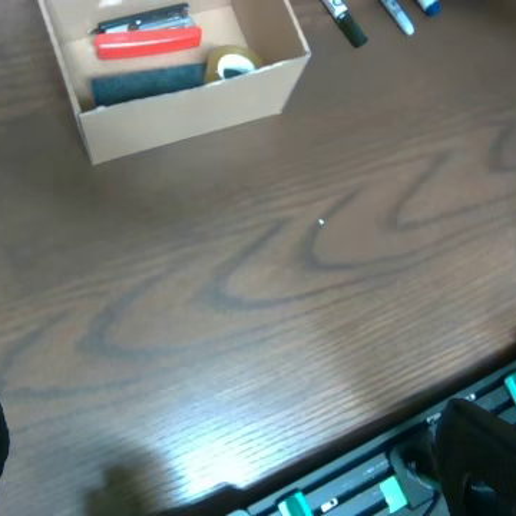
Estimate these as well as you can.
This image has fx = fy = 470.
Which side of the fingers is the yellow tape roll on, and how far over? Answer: 16 mm right.
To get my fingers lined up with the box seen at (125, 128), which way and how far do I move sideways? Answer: 74 mm left.
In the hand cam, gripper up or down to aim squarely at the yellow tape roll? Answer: Up.
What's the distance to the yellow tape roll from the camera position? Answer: Roughly 426 mm.
